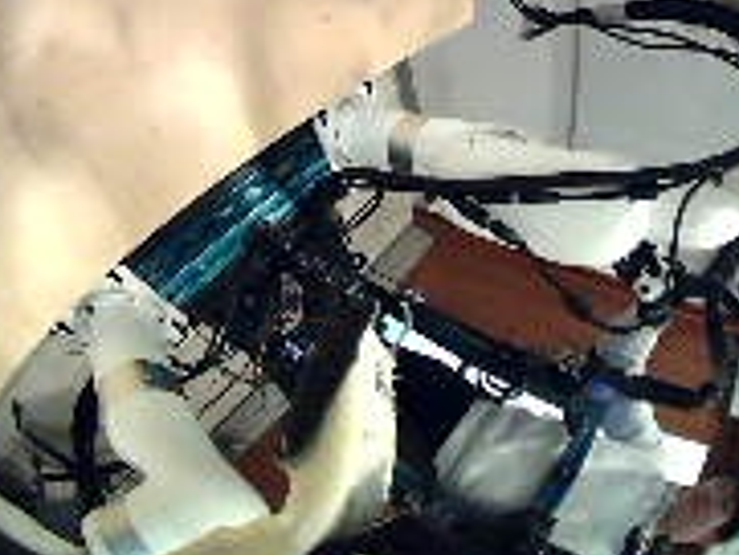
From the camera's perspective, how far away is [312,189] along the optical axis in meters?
0.49

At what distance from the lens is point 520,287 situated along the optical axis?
1.57m

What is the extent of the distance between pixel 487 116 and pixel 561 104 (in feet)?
1.12

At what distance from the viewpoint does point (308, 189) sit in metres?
0.48

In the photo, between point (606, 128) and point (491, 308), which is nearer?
point (606, 128)

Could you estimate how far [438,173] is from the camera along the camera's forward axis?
330 millimetres

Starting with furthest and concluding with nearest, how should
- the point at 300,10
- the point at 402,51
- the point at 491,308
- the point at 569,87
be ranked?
1. the point at 491,308
2. the point at 569,87
3. the point at 402,51
4. the point at 300,10

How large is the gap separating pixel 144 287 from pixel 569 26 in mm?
1235

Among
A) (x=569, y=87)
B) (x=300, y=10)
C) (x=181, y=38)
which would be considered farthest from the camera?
(x=569, y=87)

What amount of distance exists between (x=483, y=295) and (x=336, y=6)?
154.1cm

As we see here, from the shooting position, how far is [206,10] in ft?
0.70

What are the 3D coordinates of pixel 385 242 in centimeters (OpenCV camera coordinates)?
(9.3, -19.6, 181.2)

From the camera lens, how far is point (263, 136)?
0.34m

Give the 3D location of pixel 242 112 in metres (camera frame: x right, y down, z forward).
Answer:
(-0.150, -0.176, 0.304)

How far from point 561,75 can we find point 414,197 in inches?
44.29

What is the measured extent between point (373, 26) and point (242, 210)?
33.4cm

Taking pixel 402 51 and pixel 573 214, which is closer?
pixel 573 214

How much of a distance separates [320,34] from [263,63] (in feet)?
0.30

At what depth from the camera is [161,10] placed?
186 millimetres

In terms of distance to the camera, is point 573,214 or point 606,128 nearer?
point 573,214

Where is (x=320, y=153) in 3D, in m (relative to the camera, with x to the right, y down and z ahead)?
(-0.080, -0.189, 0.455)

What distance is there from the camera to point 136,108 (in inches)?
9.02

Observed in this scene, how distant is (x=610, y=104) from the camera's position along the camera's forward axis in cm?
73.4
